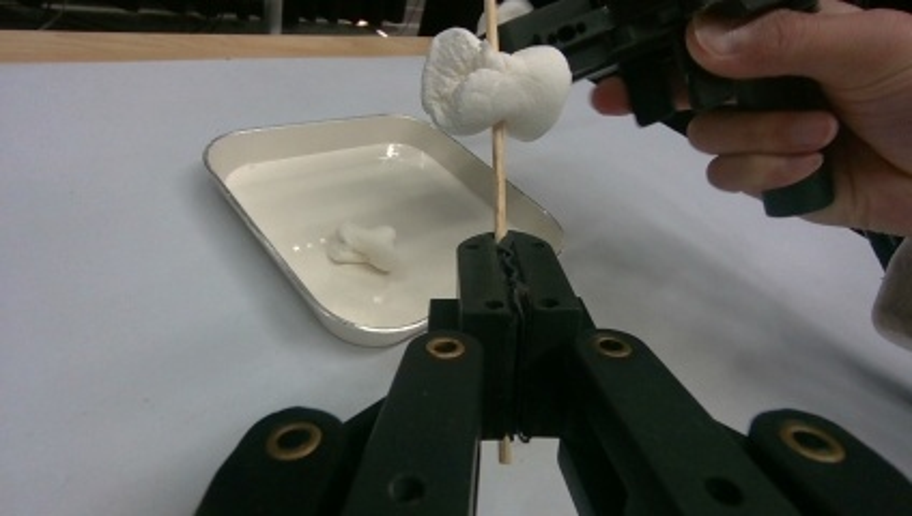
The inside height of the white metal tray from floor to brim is 0.016 metres.
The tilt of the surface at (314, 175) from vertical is 89°.
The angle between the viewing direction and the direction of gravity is 51°.
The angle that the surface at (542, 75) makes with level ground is 72°.
